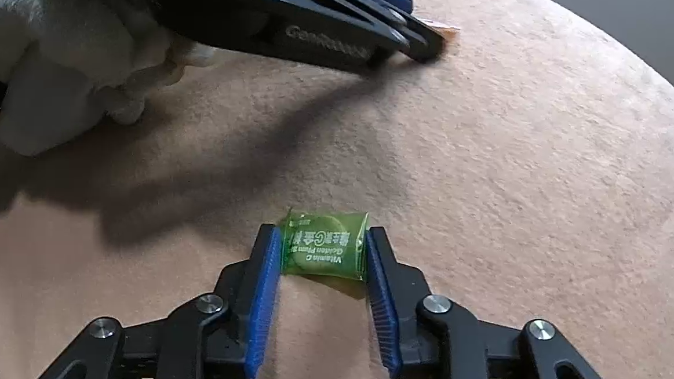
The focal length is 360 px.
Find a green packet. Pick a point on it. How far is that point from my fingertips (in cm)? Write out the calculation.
Where the fingertips would meet: at (321, 244), depth ≈ 12.9 cm
Green packet: at (319, 244), depth ≈ 12.3 cm
Forward = object depth - fingertip depth = 12.3 - 12.9 = -0.6 cm
Right of the fingertips ≈ -0.1 cm
Down from the fingertips ≈ -0.2 cm
Total distance = sqrt(forward^2 + right^2 + down^2) = sqrt((-0.6)^2 + (-0.1)^2 + (-0.2)^2) = 0.6 cm
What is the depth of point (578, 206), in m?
0.125
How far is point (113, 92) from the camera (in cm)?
13.7
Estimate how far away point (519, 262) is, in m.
0.116
